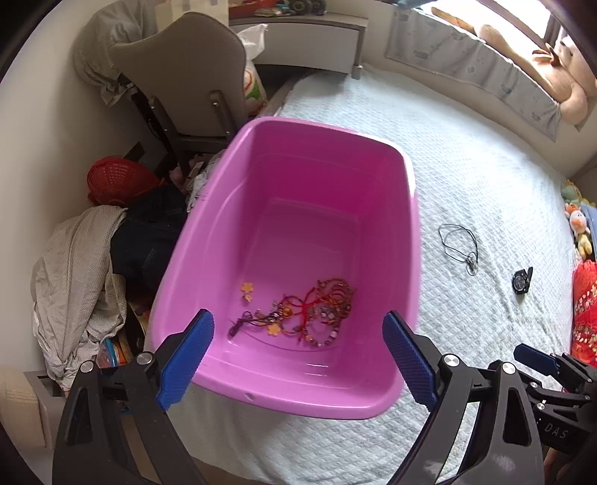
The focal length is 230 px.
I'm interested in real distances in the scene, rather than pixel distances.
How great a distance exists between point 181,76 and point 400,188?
0.621m

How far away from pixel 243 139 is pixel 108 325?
712 millimetres

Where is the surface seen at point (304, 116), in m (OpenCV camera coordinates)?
(0.015, -0.376, 0.567)

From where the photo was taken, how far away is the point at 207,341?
0.105 metres

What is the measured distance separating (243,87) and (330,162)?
392 millimetres

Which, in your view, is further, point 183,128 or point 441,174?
point 183,128

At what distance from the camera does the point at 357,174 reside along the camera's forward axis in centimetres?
36.1

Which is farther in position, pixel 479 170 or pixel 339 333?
pixel 479 170

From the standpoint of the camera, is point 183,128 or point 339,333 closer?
point 339,333

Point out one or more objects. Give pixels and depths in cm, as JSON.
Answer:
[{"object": "pink tub", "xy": [407, 231], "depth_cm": 24.6}]

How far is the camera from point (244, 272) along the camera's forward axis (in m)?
0.393

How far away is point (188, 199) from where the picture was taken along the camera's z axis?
0.680 meters

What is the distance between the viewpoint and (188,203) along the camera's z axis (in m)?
0.650

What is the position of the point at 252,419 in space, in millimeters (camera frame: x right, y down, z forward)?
(-76, 278, 294)

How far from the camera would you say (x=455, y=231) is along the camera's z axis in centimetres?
45.0

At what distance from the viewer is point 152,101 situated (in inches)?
20.50

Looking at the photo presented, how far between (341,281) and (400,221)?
167 millimetres

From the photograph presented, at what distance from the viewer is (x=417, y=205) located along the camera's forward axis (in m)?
0.254
